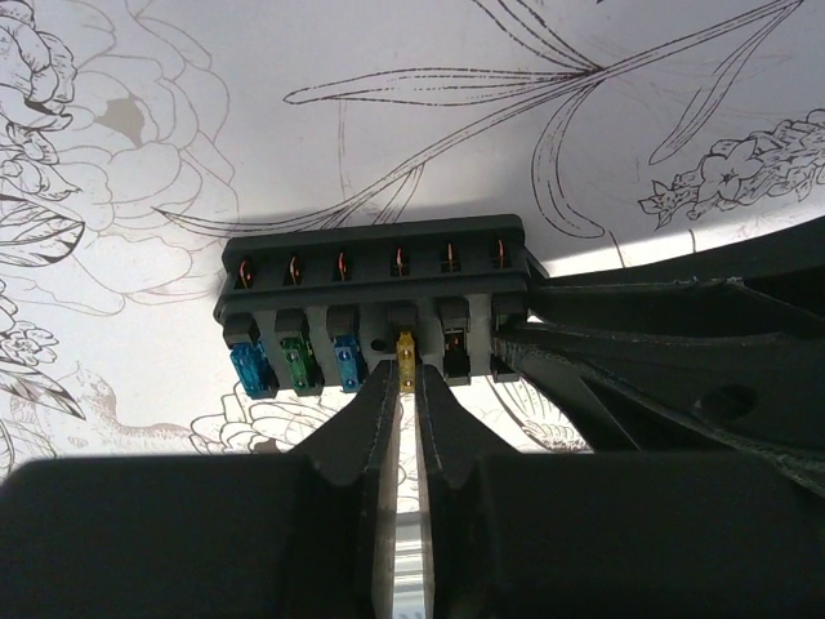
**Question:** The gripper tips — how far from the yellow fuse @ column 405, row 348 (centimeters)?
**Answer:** 1.0 cm

